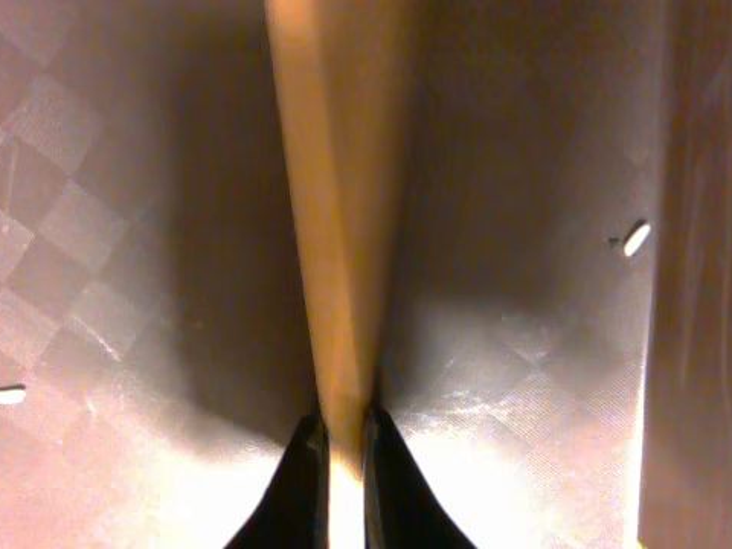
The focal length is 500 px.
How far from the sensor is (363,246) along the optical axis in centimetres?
9.0

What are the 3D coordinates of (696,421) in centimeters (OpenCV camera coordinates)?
(6.5, 2.9, 9.8)

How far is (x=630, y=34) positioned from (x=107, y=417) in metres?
0.118

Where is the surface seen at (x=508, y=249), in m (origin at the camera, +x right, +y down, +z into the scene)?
(0.026, -0.005, 0.090)

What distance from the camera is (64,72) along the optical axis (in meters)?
0.081

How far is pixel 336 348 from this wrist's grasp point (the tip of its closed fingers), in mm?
20

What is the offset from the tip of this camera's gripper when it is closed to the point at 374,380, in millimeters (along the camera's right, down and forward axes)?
(5, -14, 2)

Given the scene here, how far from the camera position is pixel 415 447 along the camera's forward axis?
0.101 m

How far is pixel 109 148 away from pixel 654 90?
93 millimetres

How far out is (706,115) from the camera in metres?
0.084

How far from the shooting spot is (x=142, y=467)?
0.334ft

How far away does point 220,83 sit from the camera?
82mm

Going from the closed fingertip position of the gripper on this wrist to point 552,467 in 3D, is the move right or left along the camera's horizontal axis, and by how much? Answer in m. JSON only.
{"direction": "right", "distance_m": 0.041}

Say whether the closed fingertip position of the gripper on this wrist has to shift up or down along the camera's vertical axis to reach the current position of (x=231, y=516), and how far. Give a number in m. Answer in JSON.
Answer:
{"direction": "down", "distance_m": 0.018}

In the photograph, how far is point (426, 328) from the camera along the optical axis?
0.094 m

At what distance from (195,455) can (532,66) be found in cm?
9.7

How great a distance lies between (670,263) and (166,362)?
3.79 inches

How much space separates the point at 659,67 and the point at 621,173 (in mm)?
17

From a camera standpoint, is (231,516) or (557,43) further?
(231,516)

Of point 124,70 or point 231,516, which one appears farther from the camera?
point 231,516

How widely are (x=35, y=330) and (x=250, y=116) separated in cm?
5.9

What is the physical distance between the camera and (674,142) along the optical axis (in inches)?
3.36

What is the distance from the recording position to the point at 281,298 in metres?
0.092

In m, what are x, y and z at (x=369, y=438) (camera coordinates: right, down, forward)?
(0.001, 0.030, 0.091)
